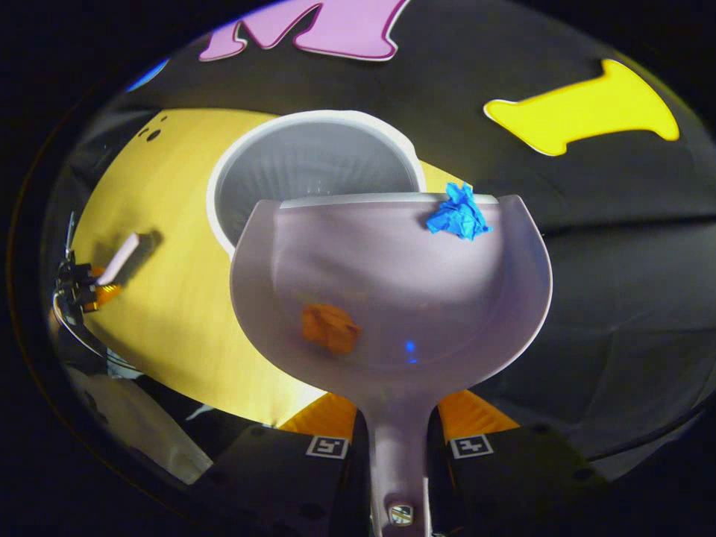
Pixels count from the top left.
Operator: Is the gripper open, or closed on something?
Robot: Closed on a handle
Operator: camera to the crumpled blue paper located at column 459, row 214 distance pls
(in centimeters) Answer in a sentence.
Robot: It's 15.3 cm away.
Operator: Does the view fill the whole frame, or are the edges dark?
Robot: The edges are dark, especially the corners
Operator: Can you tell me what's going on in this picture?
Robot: A pale dustpan carrying crumpled orange and blue scraps is held near a white container on a yellow surface, with large colourful letter-like shapes on a dark background.
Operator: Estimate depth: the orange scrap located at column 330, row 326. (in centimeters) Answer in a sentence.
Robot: The orange scrap located at column 330, row 326 sits about 15.2 cm away.
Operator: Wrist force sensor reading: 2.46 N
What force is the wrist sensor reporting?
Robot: 2.46 N
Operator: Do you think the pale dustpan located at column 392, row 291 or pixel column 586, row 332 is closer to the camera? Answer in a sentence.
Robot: The pale dustpan located at column 392, row 291 is closest.
